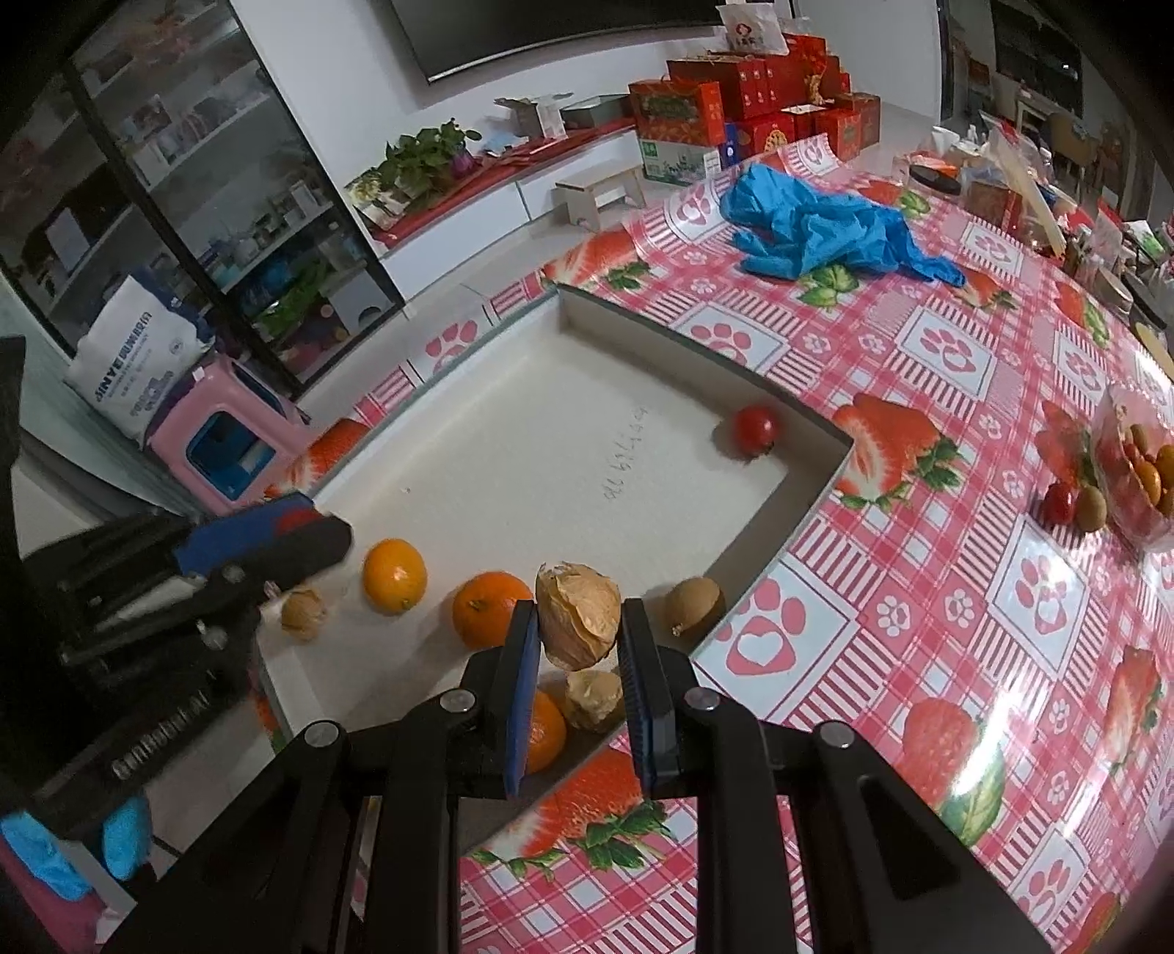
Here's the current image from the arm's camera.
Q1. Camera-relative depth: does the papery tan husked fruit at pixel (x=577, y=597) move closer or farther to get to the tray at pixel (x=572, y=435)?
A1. farther

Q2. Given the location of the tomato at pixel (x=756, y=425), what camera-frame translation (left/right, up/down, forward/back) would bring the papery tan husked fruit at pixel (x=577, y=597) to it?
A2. 8.7 centimetres right, 6.0 centimetres up and 9.6 centimetres forward

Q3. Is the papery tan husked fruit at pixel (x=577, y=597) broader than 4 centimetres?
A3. no

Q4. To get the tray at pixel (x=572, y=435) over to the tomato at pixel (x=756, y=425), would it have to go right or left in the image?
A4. right

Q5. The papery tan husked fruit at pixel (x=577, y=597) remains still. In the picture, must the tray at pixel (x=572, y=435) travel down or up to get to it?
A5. down

